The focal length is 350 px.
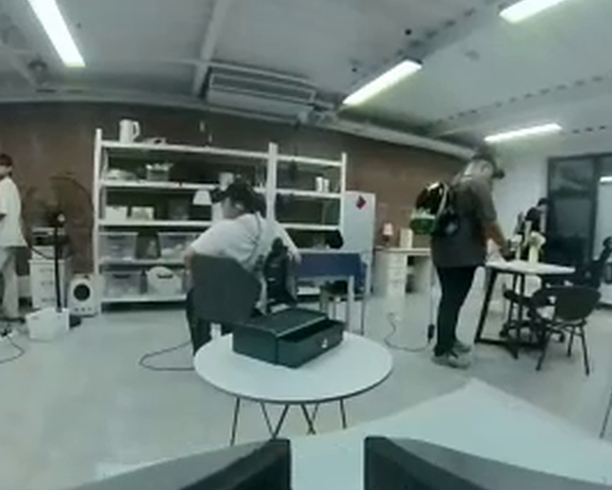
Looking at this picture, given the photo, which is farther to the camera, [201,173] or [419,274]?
[419,274]

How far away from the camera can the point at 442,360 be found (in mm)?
2506

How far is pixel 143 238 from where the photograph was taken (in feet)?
12.010

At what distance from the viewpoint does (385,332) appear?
3278mm

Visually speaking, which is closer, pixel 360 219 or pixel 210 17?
pixel 210 17

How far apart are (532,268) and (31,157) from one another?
5.471 meters

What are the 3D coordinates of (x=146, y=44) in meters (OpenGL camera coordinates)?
(-1.691, 2.126, -3.265)

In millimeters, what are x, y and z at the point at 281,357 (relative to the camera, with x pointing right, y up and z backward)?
(-57, -259, -770)

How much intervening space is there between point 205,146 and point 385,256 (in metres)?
2.961

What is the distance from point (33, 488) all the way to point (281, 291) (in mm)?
1597

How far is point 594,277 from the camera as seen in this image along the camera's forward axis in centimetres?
443.5

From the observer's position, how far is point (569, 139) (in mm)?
4848

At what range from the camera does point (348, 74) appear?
3974 millimetres

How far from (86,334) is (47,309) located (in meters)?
0.438

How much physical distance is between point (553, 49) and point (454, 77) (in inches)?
47.40

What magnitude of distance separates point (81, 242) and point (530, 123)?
20.257ft

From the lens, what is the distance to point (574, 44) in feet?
8.213

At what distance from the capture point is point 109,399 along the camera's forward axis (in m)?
1.755

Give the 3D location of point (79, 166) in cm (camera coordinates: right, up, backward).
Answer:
(-276.9, 98.5, -383.6)

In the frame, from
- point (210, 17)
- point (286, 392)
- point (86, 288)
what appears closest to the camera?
point (286, 392)

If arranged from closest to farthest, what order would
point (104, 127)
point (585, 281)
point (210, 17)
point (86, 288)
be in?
point (210, 17)
point (86, 288)
point (104, 127)
point (585, 281)

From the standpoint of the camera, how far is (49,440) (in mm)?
1283

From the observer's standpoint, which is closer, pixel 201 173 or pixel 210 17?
pixel 210 17
